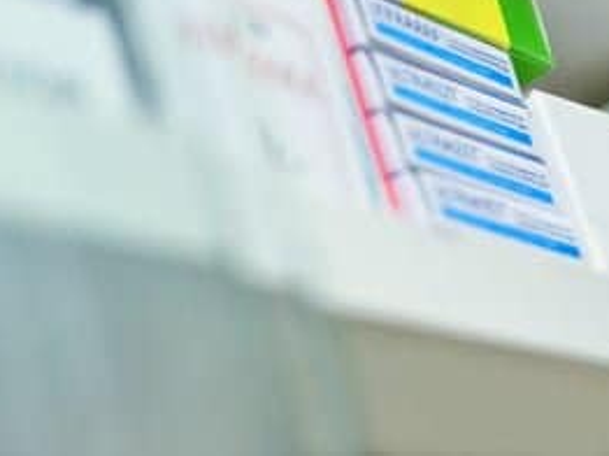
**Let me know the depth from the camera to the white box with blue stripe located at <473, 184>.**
The estimated depth of the white box with blue stripe located at <473, 184> from the camera is 0.857 metres.

